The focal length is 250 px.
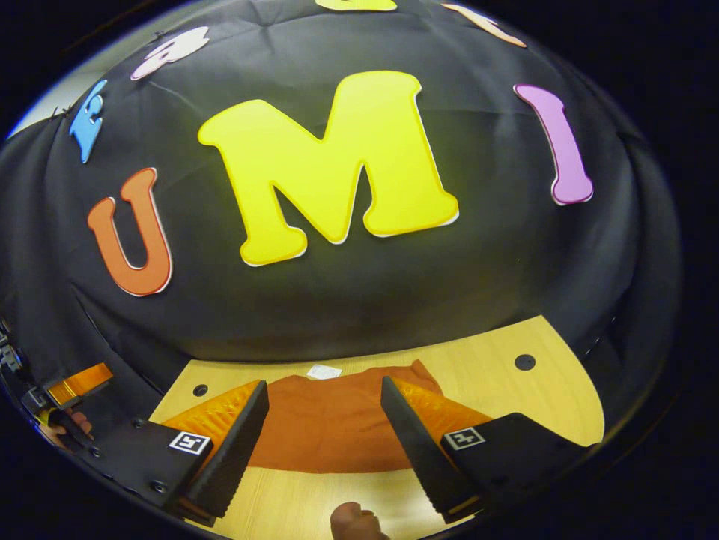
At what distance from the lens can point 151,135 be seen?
28.2 centimetres

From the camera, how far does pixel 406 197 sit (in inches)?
14.79

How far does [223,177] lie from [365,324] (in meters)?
0.437

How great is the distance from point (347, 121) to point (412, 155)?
0.120m

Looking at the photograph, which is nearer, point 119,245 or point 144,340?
point 119,245

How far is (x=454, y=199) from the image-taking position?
0.379 meters

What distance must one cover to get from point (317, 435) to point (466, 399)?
296 millimetres

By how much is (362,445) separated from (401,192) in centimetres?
49.1

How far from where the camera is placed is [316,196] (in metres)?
0.369

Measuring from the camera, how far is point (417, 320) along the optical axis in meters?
0.511

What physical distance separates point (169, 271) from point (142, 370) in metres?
0.570

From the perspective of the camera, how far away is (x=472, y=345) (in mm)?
526

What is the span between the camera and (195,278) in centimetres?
42.4

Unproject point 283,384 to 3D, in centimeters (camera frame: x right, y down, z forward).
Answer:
(-17.1, 30.7, 48.7)

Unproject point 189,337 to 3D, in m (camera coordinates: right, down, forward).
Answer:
(-0.449, 0.205, 0.501)

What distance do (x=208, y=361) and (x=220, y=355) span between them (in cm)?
12.2

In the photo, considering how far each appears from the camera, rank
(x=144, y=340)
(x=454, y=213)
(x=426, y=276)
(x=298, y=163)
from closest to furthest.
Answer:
1. (x=298, y=163)
2. (x=454, y=213)
3. (x=426, y=276)
4. (x=144, y=340)

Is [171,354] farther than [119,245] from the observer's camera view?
Yes

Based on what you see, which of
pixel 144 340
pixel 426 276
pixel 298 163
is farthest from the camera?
pixel 144 340

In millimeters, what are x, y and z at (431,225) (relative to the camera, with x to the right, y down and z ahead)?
(127, -87, 398)

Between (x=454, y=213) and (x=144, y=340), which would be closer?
(x=454, y=213)

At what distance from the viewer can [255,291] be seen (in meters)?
0.445

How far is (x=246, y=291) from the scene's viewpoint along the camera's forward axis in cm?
44.4
